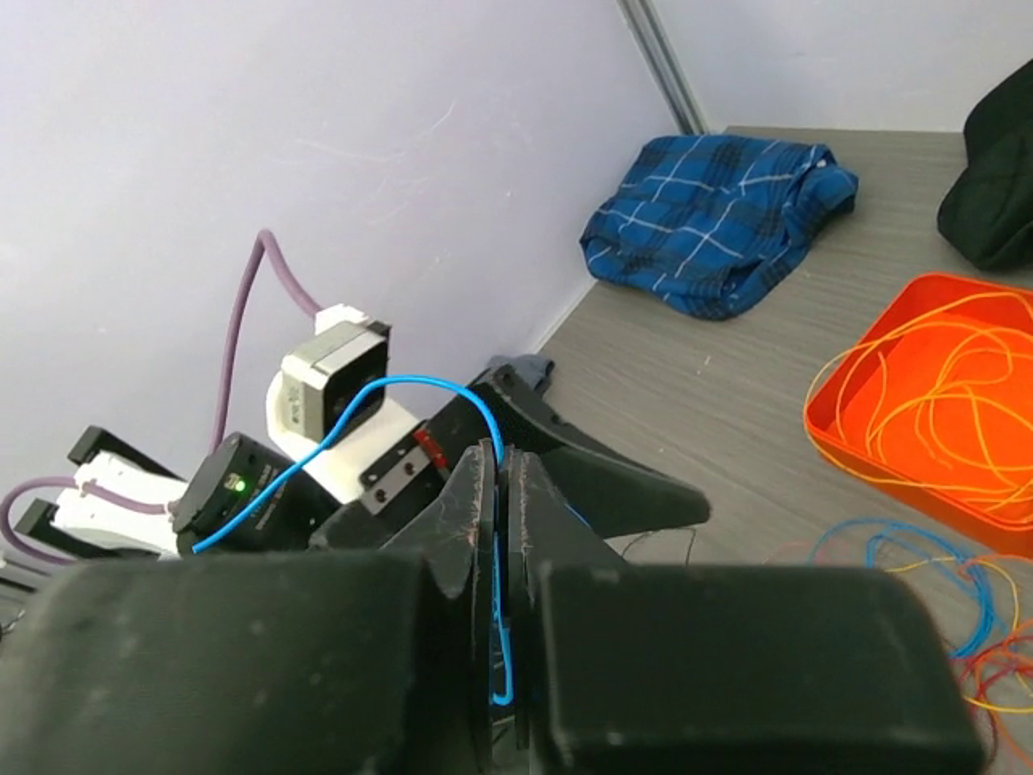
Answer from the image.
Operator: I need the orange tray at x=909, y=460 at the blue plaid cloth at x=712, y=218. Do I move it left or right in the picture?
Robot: left
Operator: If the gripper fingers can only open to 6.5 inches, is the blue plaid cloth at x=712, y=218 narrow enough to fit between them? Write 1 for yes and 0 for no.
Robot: 0
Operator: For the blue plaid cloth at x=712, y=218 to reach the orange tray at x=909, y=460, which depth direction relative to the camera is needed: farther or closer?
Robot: closer
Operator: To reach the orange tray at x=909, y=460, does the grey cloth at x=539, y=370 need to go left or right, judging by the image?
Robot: right
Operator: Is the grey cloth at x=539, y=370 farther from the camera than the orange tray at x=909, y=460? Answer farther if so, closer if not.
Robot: farther
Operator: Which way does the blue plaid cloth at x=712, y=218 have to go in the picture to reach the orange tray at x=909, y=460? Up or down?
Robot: down
